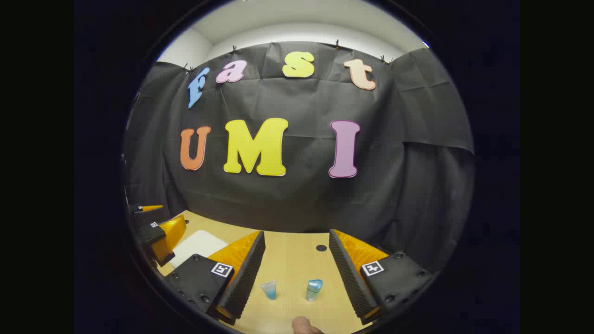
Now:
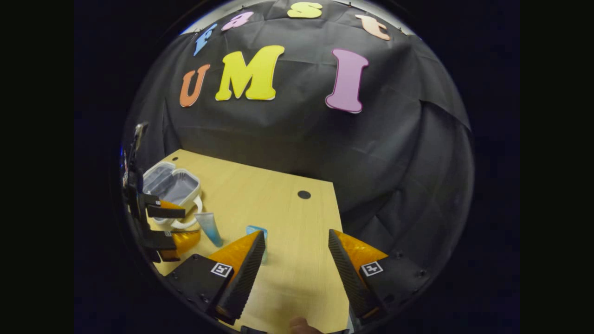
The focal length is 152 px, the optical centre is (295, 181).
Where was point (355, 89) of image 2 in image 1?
[351, 156]
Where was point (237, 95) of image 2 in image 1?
[248, 170]
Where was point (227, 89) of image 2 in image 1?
[235, 162]
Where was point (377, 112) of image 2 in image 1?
[369, 167]
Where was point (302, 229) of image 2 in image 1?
[333, 277]
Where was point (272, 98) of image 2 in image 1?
[283, 174]
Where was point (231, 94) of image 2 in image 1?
[241, 168]
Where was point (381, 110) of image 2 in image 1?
[371, 166]
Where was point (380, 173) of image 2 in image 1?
[377, 216]
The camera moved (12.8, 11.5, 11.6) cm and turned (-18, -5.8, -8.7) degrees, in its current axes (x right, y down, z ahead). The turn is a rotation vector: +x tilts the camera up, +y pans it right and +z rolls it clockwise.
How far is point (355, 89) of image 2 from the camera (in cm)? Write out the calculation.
Same point in image 1: (351, 156)
Lens distortion: too large to triangulate
Depth ≈ 49.5 cm
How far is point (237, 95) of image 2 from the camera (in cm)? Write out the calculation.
Same point in image 1: (248, 170)
Lens distortion: too large to triangulate
Depth ≈ 55.1 cm
